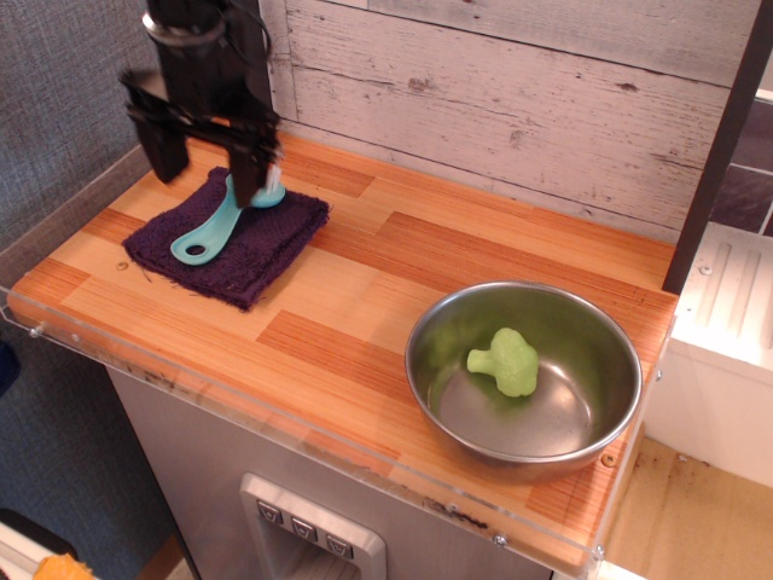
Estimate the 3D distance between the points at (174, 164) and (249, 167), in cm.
7.3
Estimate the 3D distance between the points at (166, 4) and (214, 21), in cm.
2.7
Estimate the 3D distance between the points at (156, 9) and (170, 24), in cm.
1.0
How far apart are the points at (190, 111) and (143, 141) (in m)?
0.05
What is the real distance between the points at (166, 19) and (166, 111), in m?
0.07
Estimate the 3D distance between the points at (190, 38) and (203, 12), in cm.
1.4
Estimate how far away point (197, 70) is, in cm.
38.9
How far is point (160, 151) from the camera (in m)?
0.45
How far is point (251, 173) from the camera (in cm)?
42.3
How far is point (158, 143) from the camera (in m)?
0.44
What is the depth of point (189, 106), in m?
0.41
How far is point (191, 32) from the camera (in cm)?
37.6
